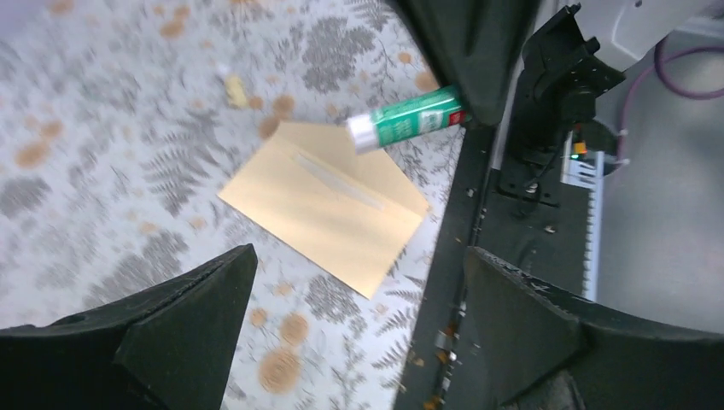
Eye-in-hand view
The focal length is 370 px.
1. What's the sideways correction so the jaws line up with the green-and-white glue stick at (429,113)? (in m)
0.034 m right
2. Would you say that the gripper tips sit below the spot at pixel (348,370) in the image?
No
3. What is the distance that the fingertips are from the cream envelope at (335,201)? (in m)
Approximately 0.284 m
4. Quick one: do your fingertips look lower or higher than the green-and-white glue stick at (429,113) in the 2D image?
Lower
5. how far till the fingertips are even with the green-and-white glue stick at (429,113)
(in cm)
Approximately 6.8 cm
